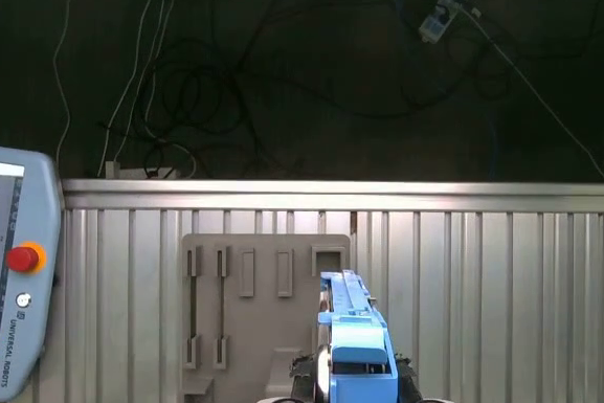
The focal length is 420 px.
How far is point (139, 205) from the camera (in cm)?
51.8
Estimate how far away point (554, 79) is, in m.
1.36
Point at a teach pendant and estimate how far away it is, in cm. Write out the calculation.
Location: (12, 273)
Edge pixels: (23, 151), (23, 385)
Size in the image = 385 − 151 = 234 px
Actual size ≈ 27.6 cm
Distance from the camera = focal length × actual size ÷ size in the image = 420 × 27.6 ÷ 234 = 49.5 cm
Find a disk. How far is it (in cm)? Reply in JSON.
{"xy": [357, 375], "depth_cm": 12.8}
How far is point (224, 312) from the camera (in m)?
0.51
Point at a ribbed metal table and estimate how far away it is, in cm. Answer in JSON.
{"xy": [509, 305], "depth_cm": 52.4}
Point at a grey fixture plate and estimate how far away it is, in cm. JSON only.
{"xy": [260, 305], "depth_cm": 50.9}
